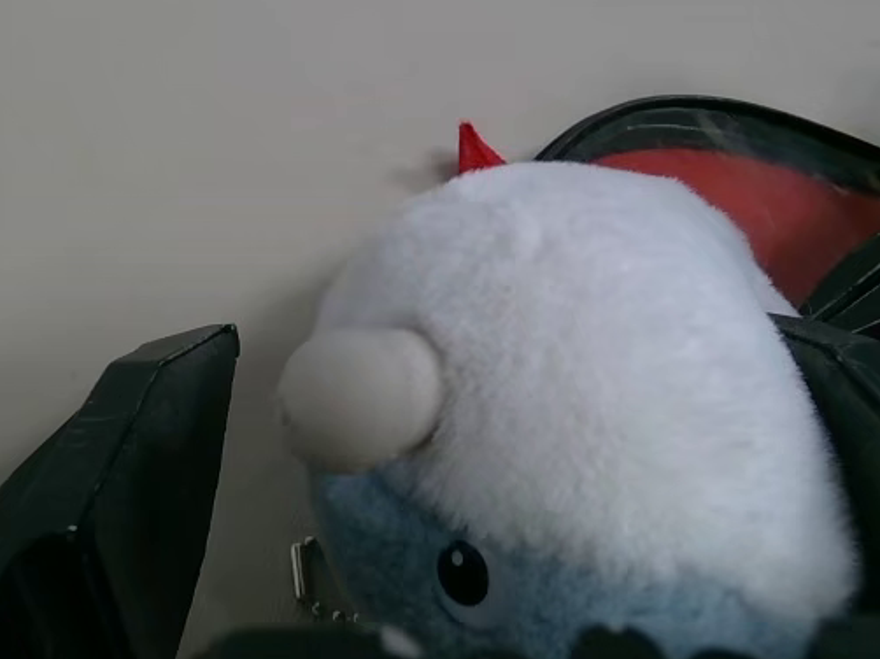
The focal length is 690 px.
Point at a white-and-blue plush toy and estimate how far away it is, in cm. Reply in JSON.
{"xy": [579, 400], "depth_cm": 6.6}
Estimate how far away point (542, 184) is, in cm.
8.5
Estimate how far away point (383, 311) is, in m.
0.077
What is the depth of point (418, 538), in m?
0.070
